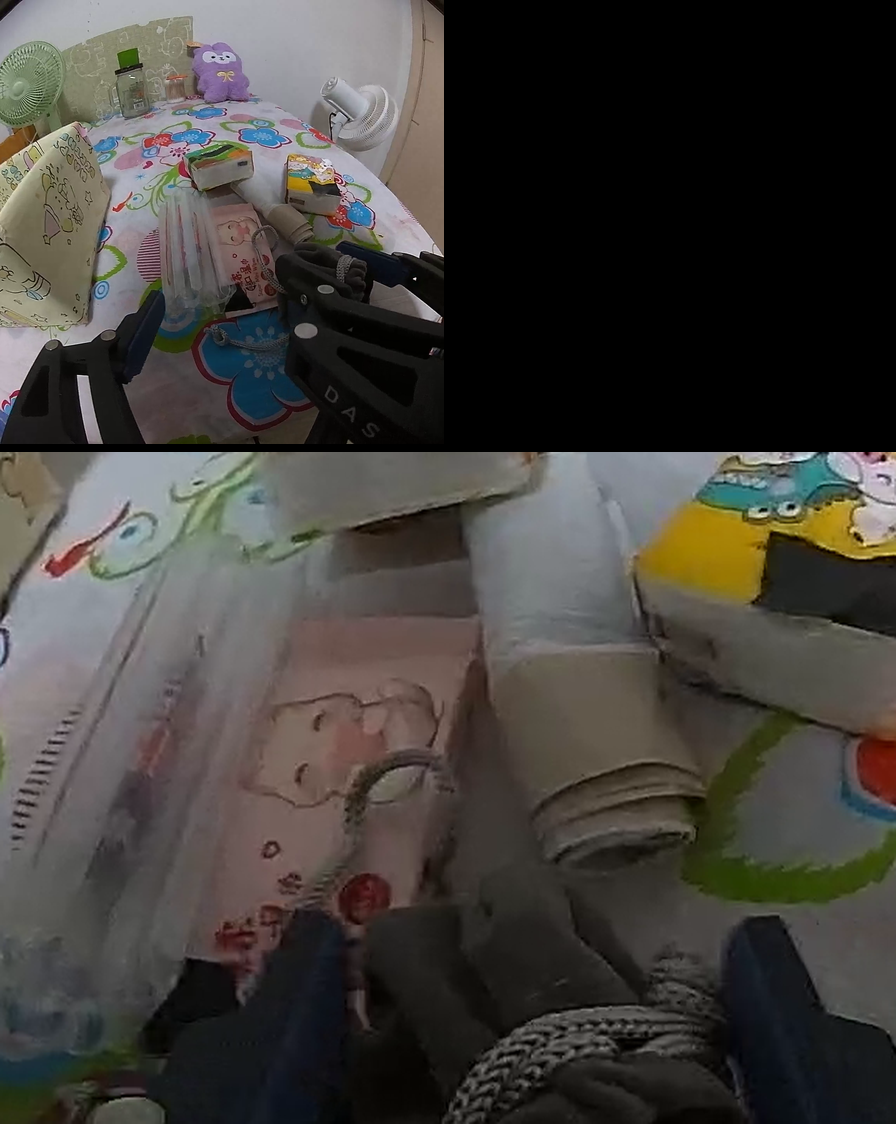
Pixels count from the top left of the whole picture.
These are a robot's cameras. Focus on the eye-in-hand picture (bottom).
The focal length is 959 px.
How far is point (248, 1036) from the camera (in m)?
0.090
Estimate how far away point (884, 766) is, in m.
0.151
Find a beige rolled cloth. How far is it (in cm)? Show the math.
Position in the image: (585, 689)
Edges: (489, 688), (646, 638)
Size in the image = sqrt((646 - 489)^2 + (688 - 638)^2) = 165 px
Physical size ≈ 2.8 cm
Depth = focal length * physical size / size in the image = 959 * 2.8 / 165 = 16.3 cm
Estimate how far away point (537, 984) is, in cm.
10.7
